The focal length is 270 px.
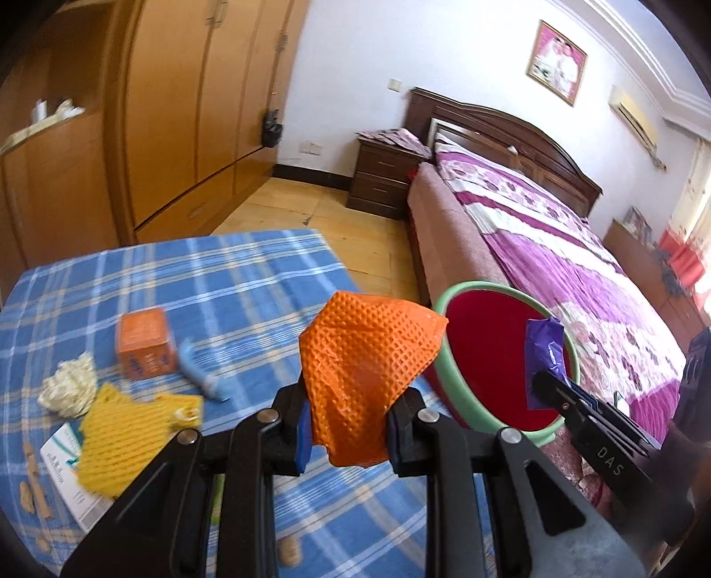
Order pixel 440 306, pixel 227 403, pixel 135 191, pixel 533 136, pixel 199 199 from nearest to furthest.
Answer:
pixel 227 403
pixel 440 306
pixel 135 191
pixel 199 199
pixel 533 136

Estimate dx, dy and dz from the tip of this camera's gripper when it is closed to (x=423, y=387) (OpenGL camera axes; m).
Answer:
(0.072, -0.060, -0.128)

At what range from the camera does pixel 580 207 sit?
1826 mm

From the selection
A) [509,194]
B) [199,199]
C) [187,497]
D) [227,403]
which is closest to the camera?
[187,497]

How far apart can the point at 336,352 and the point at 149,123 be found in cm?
91.5

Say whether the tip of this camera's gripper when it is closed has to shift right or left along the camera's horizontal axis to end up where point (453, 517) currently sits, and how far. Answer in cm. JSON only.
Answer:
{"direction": "right", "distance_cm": 2.1}

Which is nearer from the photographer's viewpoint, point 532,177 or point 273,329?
point 273,329

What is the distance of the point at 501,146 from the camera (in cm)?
166.4

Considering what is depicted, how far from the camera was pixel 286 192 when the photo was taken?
6.182 feet

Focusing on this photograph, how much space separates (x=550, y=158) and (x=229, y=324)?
261.1cm

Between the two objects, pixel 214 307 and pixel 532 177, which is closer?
pixel 214 307

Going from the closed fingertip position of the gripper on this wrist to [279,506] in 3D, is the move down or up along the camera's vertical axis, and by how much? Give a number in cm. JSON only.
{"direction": "down", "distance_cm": 11.9}

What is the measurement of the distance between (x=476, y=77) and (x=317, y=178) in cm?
154.8

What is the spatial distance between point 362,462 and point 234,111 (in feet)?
4.734

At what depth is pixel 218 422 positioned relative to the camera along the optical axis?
0.610 ft

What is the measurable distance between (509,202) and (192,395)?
67.38 inches

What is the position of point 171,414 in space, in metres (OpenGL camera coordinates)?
(-0.139, -0.092, -0.162)

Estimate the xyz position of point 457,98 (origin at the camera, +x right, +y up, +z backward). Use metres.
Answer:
(0.789, 1.474, -1.552)

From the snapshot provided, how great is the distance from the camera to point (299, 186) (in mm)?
1997

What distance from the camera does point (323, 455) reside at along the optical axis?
0.618 feet

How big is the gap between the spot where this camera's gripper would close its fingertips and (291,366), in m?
0.133

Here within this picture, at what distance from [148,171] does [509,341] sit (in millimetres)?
1050

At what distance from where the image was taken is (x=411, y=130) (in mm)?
1749

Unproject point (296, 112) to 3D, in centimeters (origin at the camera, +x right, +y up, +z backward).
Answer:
(-42.7, 138.7, -172.6)

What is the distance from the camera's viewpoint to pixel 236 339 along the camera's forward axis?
0.253 m

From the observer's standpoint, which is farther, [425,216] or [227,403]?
[425,216]

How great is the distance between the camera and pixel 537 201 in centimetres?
155.1
